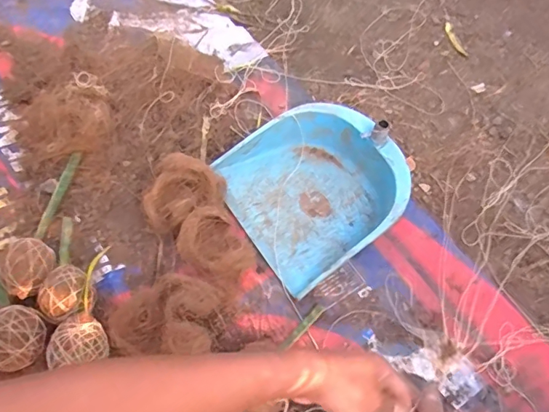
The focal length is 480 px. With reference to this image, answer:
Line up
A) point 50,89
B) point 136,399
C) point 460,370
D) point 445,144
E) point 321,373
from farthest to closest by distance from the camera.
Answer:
1. point 445,144
2. point 50,89
3. point 460,370
4. point 321,373
5. point 136,399

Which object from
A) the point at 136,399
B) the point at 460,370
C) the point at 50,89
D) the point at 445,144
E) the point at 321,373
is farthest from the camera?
the point at 445,144

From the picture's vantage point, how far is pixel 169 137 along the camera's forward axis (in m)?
0.734

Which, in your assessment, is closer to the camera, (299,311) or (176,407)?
(176,407)

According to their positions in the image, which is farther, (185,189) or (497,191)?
(497,191)

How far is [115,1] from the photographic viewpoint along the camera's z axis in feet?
3.257

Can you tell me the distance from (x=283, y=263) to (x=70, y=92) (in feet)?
1.360

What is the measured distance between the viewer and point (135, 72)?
77.6 centimetres

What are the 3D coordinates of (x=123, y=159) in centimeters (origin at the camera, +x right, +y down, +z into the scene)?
(-23.1, -7.2, 72.5)

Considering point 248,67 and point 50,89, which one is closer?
point 50,89

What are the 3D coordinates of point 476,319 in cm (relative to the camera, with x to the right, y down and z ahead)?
(26.2, 14.7, 62.2)

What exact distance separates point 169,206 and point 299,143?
9.73 inches

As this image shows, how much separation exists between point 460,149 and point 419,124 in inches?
3.25

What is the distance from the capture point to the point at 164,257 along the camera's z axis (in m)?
0.673

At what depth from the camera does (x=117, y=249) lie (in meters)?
0.673

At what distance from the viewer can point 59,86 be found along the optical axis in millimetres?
727

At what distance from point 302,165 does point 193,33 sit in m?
0.397

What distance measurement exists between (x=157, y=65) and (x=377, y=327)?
53.4cm

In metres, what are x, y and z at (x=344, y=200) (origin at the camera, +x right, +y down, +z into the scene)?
(0.109, -0.008, 0.744)

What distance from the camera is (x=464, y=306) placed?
2.062 feet

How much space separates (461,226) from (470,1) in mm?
635

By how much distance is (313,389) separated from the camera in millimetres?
376

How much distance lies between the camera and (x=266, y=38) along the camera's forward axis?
95.9 cm
